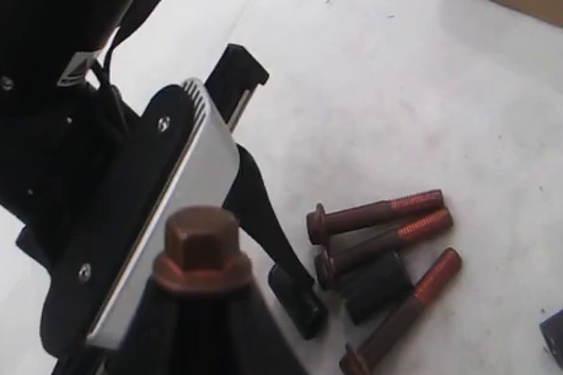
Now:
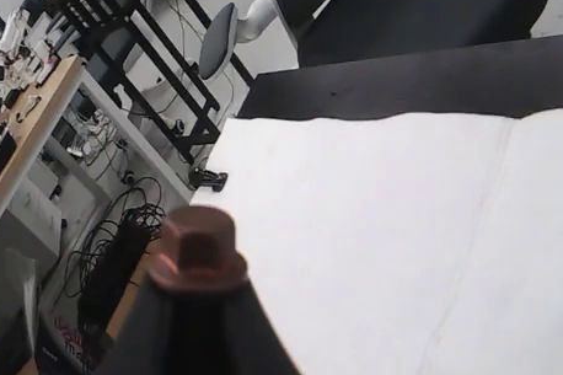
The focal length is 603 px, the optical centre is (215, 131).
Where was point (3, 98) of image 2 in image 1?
out of view
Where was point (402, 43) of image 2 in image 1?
out of view
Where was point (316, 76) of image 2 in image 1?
out of view
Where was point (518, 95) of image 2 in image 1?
out of view
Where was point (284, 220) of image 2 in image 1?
out of view
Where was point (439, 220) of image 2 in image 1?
out of view
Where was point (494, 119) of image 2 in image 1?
out of view
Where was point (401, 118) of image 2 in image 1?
out of view
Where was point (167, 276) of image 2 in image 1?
on the gripper
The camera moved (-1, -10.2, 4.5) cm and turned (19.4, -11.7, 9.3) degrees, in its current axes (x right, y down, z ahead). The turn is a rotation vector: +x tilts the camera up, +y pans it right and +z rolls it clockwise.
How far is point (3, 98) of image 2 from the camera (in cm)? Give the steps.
Match in image 1: out of view, so can't triangulate
Depth by eye ≈ 126.6 cm
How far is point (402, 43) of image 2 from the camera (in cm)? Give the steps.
Match in image 1: out of view, so can't triangulate
Depth by eye ≈ 95.5 cm
